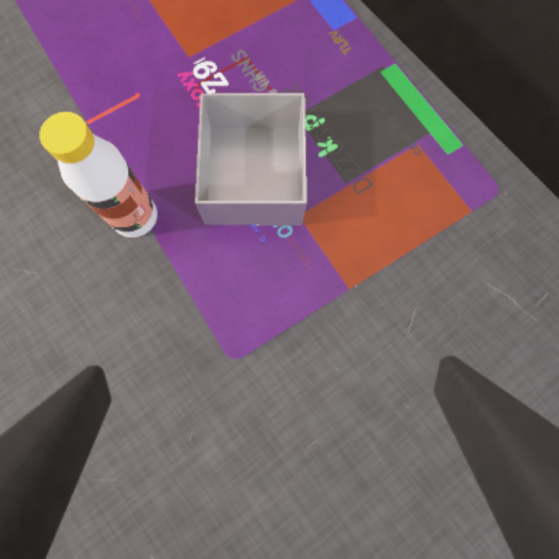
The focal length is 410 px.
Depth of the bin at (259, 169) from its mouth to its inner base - 1.9 inches
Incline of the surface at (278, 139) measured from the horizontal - 0 deg
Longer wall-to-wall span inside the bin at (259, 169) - 4.0 inches
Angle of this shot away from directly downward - 13 deg
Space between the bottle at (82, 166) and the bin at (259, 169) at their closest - 1.8 inches
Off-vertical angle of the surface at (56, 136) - 90 deg
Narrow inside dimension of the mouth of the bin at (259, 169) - 3.5 inches
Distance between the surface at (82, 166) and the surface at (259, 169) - 7.0 inches
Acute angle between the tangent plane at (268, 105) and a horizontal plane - 90 deg
